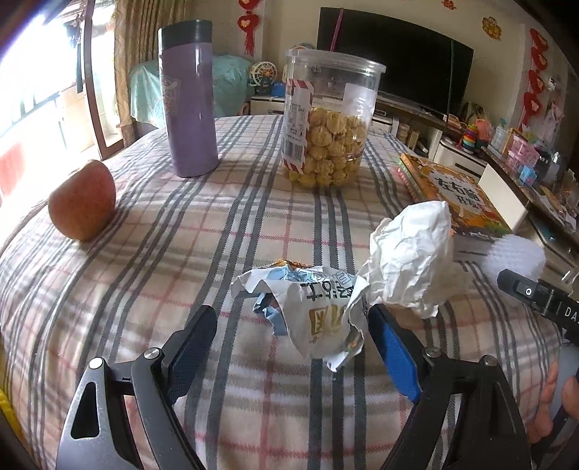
Query: How far away from the viewer does the spot at column 402, row 347 sit? (in inches)
Result: 3
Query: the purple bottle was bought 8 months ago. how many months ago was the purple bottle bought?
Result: it was bought 8 months ago.
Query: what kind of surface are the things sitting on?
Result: they're on a table covered with a striped plaid cloth.
Query: Which is closer: the spot at column 224, row 178, the spot at column 136, row 313?
Result: spot at column 136, row 313
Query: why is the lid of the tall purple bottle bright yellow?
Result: it's not yellow, it's dark
Query: i need the depth for the crumpled white paper at column 413, row 253
(in inches)
Result: 5
Query: Depth of the plaid tablecloth at column 181, row 253 from the viewer? (in inches)
Result: 7
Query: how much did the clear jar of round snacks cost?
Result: i can't tell what the jar cost from the photo.
